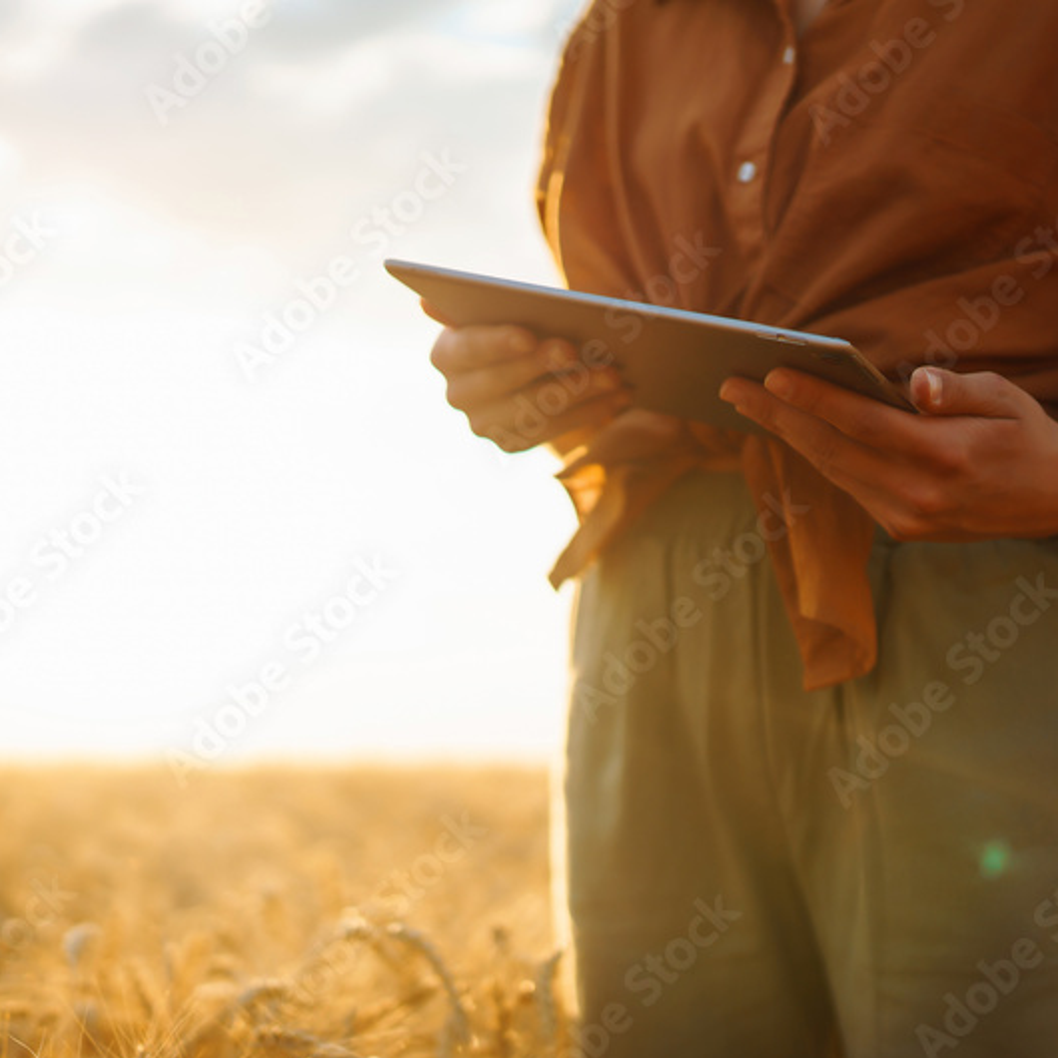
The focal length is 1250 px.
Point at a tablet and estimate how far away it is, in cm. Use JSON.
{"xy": [651, 340], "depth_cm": 49.3}
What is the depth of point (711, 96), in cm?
59.2
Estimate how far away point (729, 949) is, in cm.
59.9
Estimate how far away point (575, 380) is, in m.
0.557
